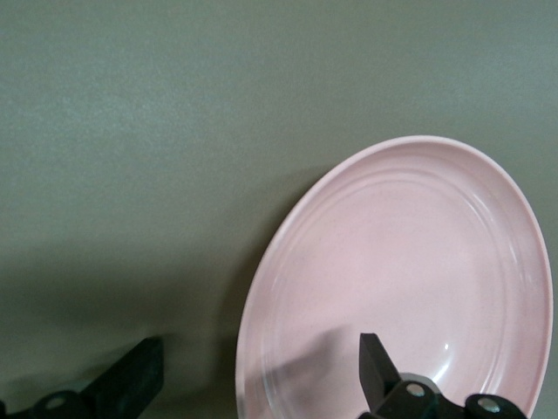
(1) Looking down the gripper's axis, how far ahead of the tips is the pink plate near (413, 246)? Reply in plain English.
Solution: The approach depth from the fingertips to the pink plate is about 2.7 cm.
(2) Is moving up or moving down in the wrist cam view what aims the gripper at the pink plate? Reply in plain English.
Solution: Pointing the TCP at the pink plate means moving it in the image up.
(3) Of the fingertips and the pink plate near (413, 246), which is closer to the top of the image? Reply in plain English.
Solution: The pink plate near (413, 246) is closer to the top edge than the fingertips.
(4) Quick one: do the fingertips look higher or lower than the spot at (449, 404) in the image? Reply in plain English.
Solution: The fingertips are higher in the image.
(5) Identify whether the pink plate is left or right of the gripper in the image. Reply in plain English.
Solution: The pink plate is positioned to the gripper's right.
